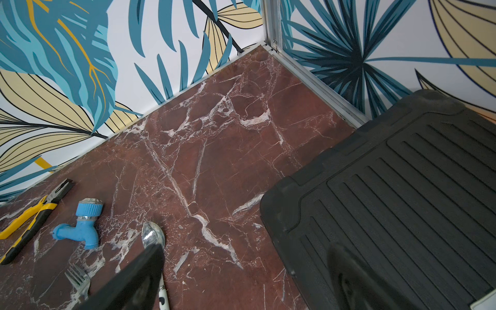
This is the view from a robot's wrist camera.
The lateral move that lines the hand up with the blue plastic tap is 30 cm to the left.
